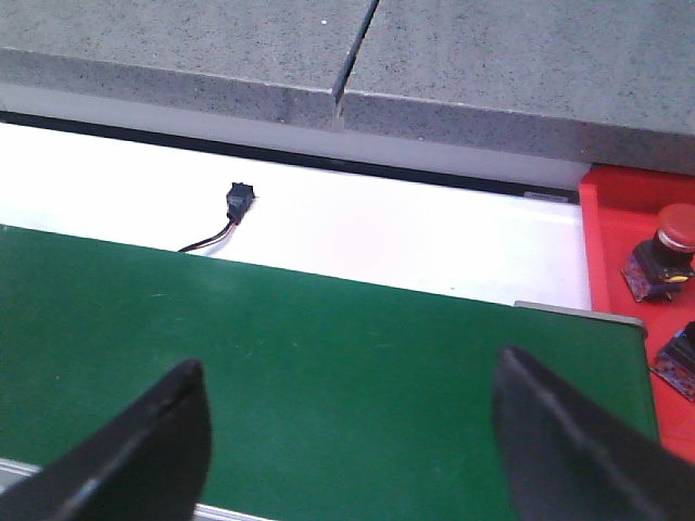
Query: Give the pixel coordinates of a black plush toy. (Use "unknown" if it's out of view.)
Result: unknown
Query: Estimate depth: the glossy red tray seen at 619,223. In cm, please. (Use "unknown" if it's out of view.)
Result: 46.6cm
